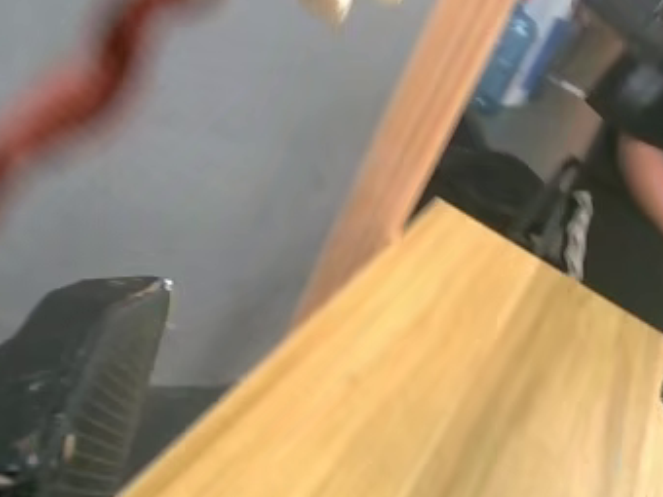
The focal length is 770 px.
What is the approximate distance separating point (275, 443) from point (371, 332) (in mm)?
133

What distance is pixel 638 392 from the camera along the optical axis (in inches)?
21.84

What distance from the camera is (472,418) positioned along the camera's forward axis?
47.3 cm

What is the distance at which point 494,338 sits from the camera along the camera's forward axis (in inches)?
22.07

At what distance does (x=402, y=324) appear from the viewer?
542mm

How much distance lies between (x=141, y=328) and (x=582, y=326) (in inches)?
22.71

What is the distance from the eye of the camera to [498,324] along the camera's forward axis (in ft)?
1.90

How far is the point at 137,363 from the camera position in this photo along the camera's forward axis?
0.297 ft

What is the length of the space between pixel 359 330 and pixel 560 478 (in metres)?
0.16

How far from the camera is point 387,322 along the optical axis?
53.6cm

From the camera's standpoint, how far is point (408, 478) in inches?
16.33

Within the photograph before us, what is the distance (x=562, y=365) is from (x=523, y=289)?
99 millimetres

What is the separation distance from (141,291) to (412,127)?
19.01 inches

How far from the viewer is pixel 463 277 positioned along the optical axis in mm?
624

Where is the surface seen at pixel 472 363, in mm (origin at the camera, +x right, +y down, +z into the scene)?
(97, 79, 523)

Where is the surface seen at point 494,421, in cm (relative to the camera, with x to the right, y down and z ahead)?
(10.2, 10.9, 47.4)

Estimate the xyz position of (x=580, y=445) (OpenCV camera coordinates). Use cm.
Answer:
(15.9, 12.6, 47.9)
